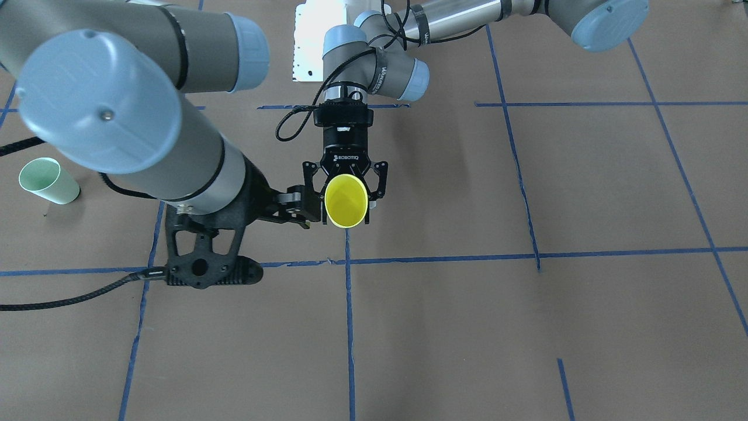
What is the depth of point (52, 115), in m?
0.218
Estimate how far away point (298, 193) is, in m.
0.429
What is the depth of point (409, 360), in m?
0.759
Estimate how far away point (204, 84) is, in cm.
37.9
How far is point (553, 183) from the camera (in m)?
0.933
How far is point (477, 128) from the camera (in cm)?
98.7
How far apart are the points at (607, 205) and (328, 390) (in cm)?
72.6
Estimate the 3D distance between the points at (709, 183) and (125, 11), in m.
1.179
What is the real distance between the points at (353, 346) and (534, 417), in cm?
35.1
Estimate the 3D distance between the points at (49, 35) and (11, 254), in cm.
78.1
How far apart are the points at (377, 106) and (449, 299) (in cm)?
50.0
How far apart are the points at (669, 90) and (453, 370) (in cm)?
93.7
